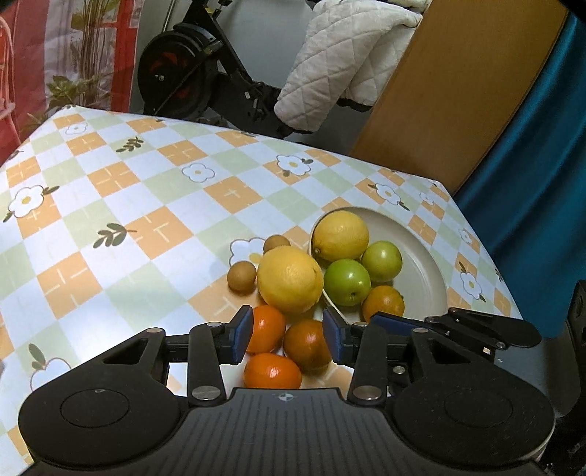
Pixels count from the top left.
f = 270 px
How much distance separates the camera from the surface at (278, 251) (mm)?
Somewhere near 233 mm.
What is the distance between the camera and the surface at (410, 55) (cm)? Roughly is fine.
Estimated at 47 cm.
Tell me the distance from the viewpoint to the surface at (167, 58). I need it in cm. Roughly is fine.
91 cm from the camera.
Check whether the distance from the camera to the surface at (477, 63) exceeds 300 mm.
yes
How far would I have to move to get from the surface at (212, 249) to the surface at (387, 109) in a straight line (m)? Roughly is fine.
Best guess: 0.57 m.
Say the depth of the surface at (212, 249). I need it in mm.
Somewhere near 272 mm.
